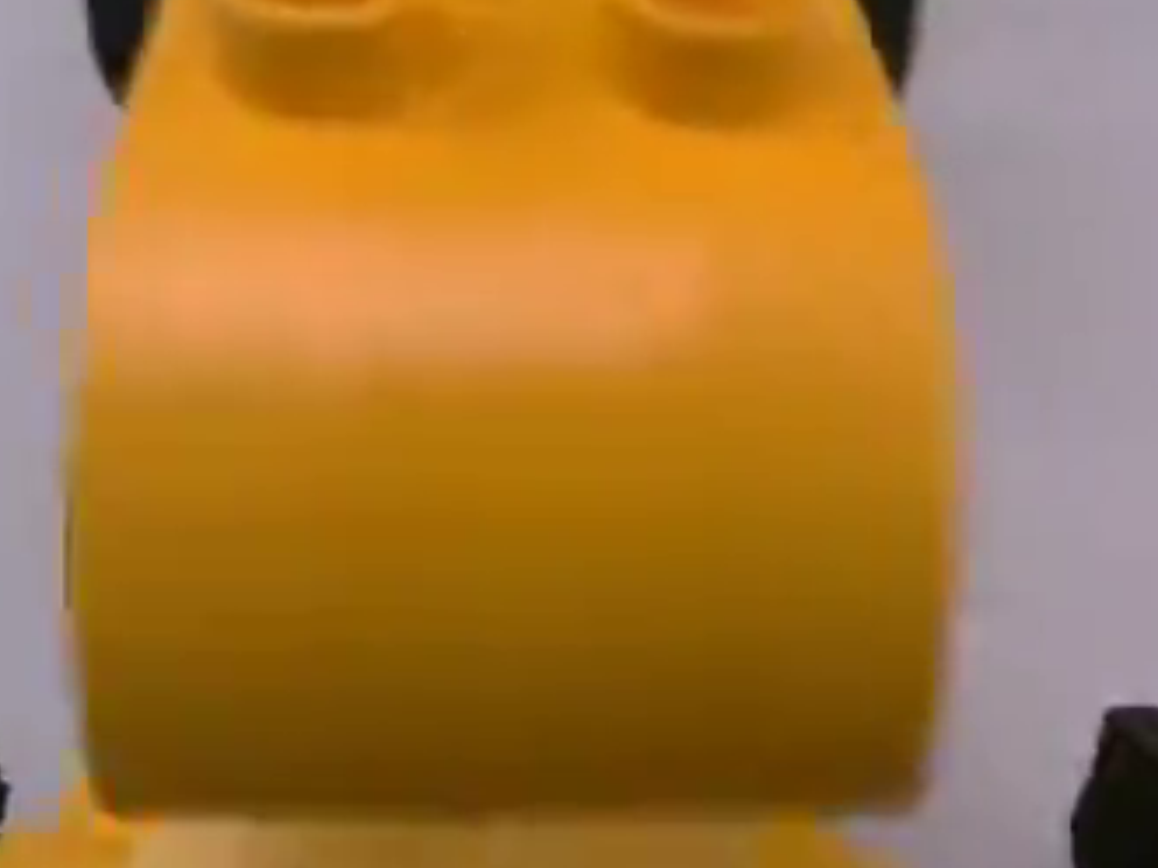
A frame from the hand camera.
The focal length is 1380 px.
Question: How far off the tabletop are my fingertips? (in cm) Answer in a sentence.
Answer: The drop is 2.1 cm.

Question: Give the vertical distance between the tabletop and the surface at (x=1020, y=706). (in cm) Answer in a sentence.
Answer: It's 0.0 cm up.

